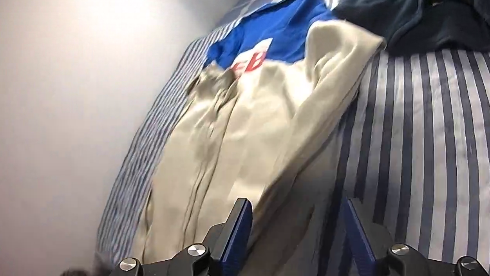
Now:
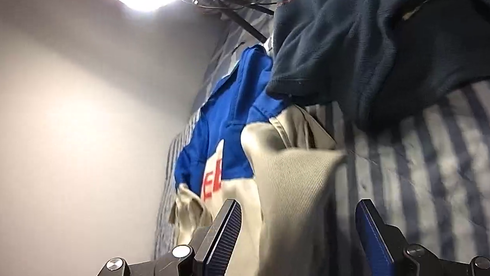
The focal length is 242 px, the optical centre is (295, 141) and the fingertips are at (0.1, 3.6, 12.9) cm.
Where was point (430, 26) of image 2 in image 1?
[444, 13]
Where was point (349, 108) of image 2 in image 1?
[385, 36]
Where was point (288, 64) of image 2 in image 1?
[354, 1]
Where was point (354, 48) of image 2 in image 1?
[399, 8]
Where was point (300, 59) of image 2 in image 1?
[364, 0]
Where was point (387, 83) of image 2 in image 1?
[411, 31]
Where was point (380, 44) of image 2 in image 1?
[415, 11]
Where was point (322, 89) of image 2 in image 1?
[370, 22]
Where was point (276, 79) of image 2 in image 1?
[344, 5]
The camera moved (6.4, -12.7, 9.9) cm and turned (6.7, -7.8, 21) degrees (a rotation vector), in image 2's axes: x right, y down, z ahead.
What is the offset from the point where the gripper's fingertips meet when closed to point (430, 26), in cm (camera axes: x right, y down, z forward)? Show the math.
In image 1: (444, 13)
Lens distortion: too large to triangulate
Depth by eye: about 14.6 cm
Right of the camera: about 10.1 cm
Down from the camera: about -8.6 cm
From the fingertips = (right, down, depth) - fingertips = (10.1, -8.6, 14.6) - (0.1, 3.6, 12.9) = (10.0, -12.2, 1.7) cm
Between the fingers? no
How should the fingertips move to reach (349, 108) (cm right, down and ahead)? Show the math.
In image 1: (385, 36)
Lens distortion: too large to triangulate
Depth by eye: about 21.1 cm
Right of the camera = (x - centre x) * depth / focal length = (349 - 295) * 21.1 / 242 = 4.7 cm
Down from the camera = (y - centre y) * depth / focal length = (108 - 141) * 21.1 / 242 = -2.9 cm
From the fingertips = (right, down, depth) - fingertips = (4.7, -2.9, 21.1) - (0.1, 3.6, 12.9) = (4.6, -6.5, 8.2) cm
Between the fingers? no
